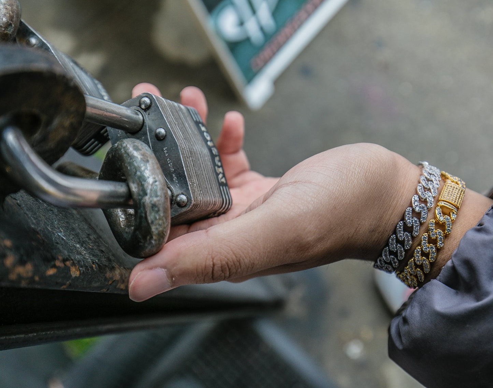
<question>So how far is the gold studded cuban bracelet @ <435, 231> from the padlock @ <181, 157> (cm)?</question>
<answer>~12.8 cm</answer>
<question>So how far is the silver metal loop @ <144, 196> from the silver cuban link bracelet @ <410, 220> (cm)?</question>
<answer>~14.1 cm</answer>
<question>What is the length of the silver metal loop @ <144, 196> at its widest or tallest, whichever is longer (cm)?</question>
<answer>~4.5 cm</answer>
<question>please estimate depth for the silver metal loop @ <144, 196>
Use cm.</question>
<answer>~22.8 cm</answer>
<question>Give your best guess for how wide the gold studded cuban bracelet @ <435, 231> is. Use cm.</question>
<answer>~0.9 cm</answer>
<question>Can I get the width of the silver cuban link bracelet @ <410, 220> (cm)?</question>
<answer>~0.9 cm</answer>
